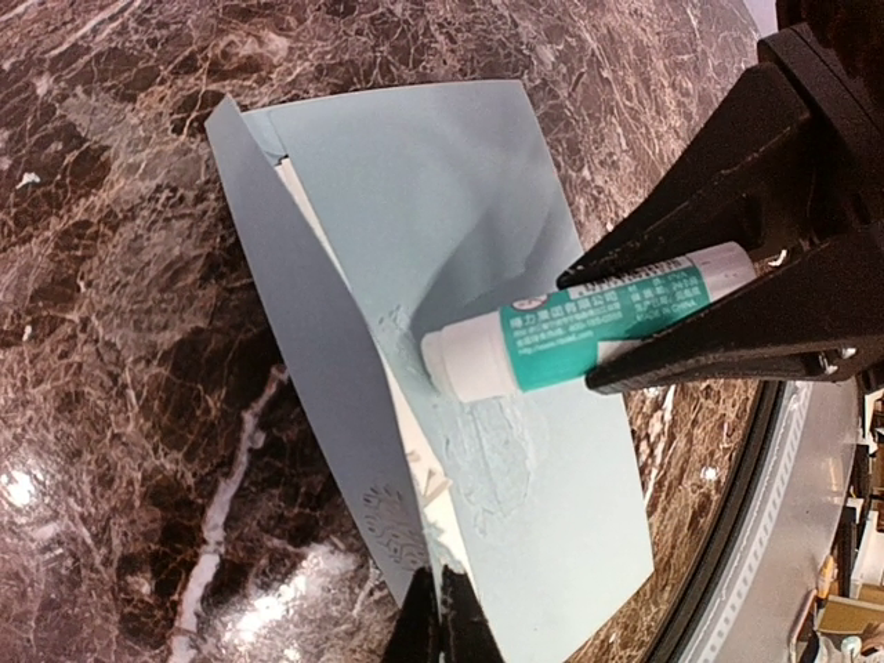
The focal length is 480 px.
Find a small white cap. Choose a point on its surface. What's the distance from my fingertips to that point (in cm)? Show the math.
Where the fingertips would meet: at (441, 584), depth ≈ 9.2 cm
Small white cap: at (467, 365), depth ≈ 11.5 cm
Ahead = object depth − fingertip depth = 11.5 − 9.2 = 2.3 cm
Right of the fingertips ≈ 0.7 cm
Down from the fingertips ≈ -4.6 cm
Total distance = √(ahead² + right² + down²) = √(2.3² + 0.7² + (-4.6)²) = 5.2 cm
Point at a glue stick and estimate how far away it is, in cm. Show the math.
Position in the image: (542, 341)
Edge pixels: (581, 286), (602, 361)
Apparent span = √((602 − 581)² + (361 − 286)²) = 78 px
Real span ≈ 1.8 cm
Distance from the camera = focal length × real span / apparent span = 480 × 1.8 / 78 = 11.1 cm
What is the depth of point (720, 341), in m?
0.08
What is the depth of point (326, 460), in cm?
11.5
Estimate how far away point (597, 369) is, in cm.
10.8
